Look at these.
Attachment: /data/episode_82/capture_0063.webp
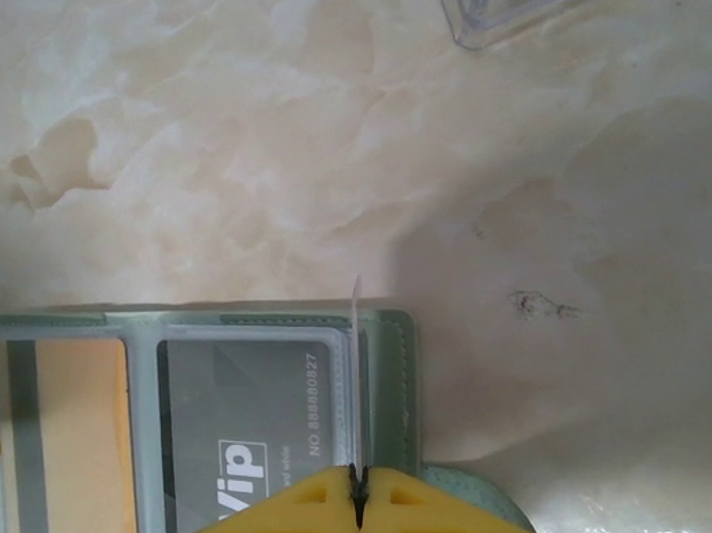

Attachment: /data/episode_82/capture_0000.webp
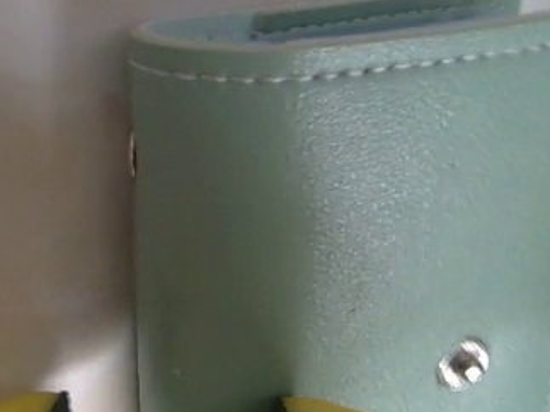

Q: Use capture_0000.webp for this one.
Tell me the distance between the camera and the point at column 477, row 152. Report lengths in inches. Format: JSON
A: {"value_in": 3.6}
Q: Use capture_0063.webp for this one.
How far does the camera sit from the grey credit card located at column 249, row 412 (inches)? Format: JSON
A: {"value_in": 5.8}
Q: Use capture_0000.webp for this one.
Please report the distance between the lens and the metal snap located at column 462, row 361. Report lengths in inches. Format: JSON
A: {"value_in": 4.3}
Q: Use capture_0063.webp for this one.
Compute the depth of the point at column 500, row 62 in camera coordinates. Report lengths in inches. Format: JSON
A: {"value_in": 5.3}
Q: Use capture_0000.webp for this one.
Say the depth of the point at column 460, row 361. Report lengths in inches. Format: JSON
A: {"value_in": 4.3}
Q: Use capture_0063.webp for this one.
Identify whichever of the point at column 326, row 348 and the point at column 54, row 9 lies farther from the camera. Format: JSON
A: {"value": "point at column 54, row 9"}
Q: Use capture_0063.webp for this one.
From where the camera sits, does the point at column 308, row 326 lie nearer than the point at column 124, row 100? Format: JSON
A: {"value": true}
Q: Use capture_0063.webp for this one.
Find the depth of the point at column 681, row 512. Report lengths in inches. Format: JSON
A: {"value_in": 4.7}
